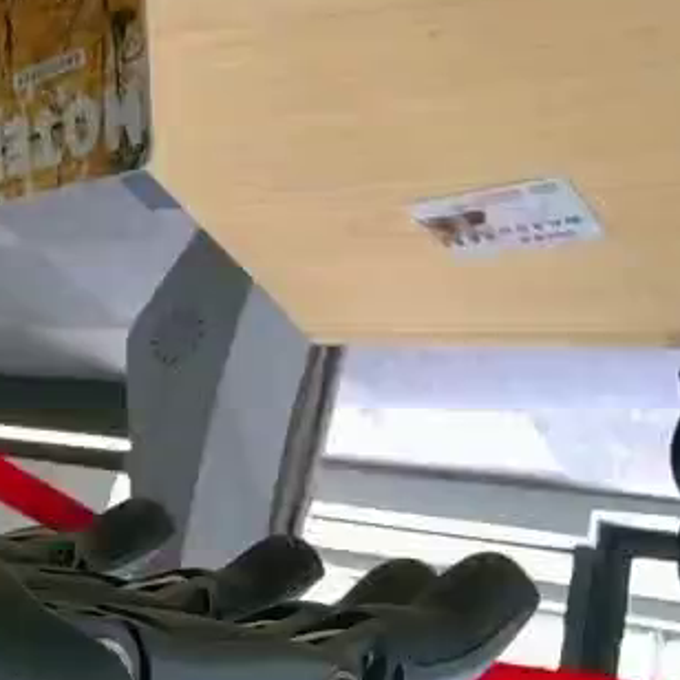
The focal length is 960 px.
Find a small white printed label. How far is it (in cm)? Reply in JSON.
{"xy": [508, 215], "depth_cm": 46.5}
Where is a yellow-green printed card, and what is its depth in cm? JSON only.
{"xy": [60, 18], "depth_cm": 17.3}
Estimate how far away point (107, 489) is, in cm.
351.6
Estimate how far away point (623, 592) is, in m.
3.47
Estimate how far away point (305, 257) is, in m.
0.56
